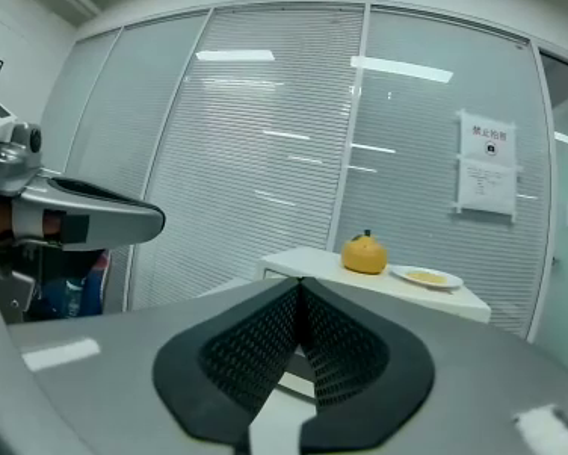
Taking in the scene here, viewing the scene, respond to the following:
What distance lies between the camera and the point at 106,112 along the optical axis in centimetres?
134.7

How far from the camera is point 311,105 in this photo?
3.184ft

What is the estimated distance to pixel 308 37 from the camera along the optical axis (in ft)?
3.13

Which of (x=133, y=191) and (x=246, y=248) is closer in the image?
(x=246, y=248)

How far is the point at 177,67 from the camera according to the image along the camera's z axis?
3.826 feet

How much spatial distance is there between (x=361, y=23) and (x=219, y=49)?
871mm

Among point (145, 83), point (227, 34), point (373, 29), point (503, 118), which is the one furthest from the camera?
point (145, 83)

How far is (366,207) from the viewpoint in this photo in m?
0.94

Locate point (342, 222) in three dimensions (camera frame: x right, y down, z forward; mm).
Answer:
(251, -15, 973)

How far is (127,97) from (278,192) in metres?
1.35

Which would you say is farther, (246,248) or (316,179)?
(246,248)

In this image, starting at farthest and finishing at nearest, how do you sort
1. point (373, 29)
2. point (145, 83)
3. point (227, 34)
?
point (145, 83) > point (227, 34) > point (373, 29)

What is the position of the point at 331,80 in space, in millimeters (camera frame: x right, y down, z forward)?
(230, -710, 939)

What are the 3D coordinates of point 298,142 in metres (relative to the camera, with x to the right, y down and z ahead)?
(0.064, -0.389, 0.996)

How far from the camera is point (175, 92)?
1.15 meters

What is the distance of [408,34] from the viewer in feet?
2.67

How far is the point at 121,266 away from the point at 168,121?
927mm

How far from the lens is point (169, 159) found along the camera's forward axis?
118.1 cm

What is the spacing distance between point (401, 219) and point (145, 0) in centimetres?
277.6

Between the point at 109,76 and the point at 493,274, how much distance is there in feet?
9.33

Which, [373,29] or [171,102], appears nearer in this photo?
[373,29]

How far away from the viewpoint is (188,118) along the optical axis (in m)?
1.15

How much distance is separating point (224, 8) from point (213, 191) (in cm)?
127.4
